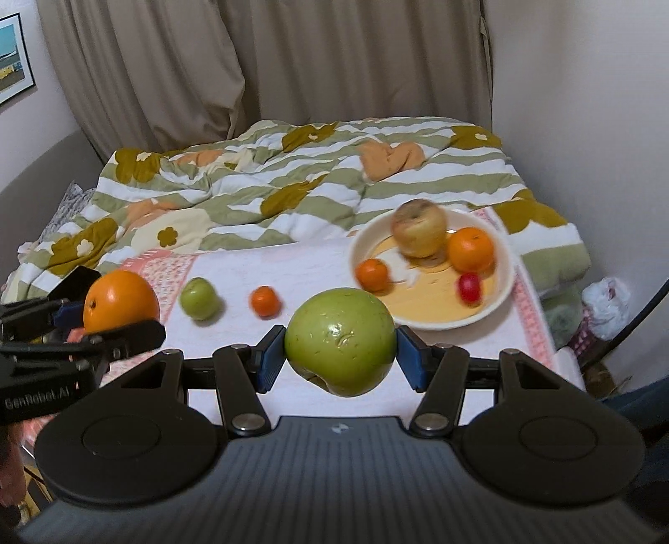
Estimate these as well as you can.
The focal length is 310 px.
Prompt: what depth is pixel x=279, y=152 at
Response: 45.6 inches

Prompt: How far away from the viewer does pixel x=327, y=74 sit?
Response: 49.4 inches

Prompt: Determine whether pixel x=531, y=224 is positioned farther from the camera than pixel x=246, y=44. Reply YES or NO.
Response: NO

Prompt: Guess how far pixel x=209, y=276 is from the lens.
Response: 17.0 inches

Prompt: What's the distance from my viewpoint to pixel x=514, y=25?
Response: 29.2 inches

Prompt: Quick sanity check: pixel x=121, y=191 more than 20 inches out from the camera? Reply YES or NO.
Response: YES

